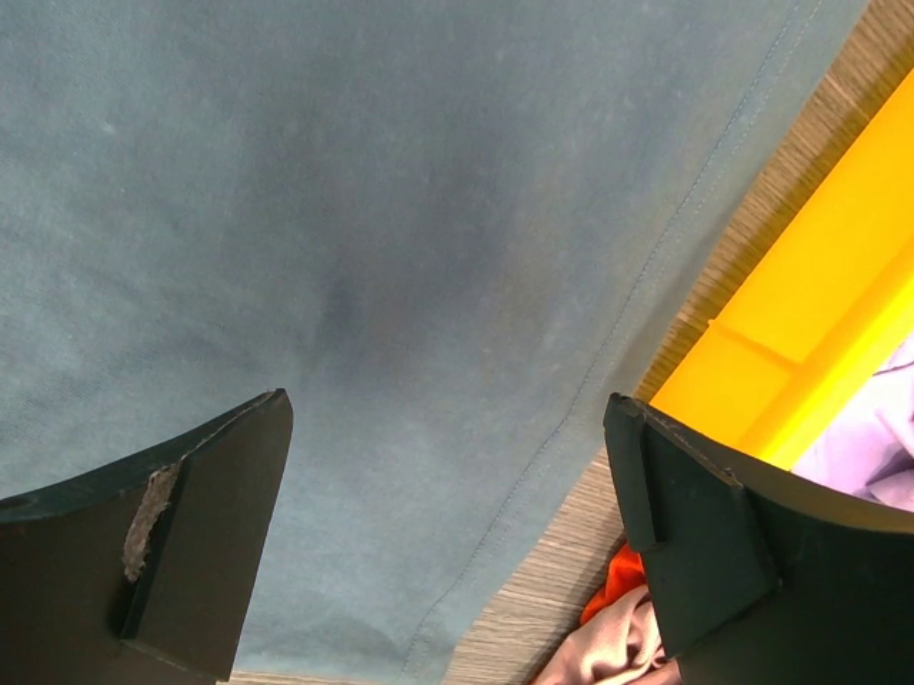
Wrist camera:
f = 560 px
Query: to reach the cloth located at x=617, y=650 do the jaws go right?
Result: yes
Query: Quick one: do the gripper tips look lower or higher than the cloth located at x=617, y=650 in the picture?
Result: In the picture, the gripper tips appear higher than the cloth located at x=617, y=650.
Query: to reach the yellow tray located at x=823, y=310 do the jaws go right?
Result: yes
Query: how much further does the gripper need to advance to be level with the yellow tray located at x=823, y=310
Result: 30 mm in the pointing direction.
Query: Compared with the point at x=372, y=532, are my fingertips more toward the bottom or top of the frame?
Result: The fingertips are nearer the top of the frame than the point at x=372, y=532.
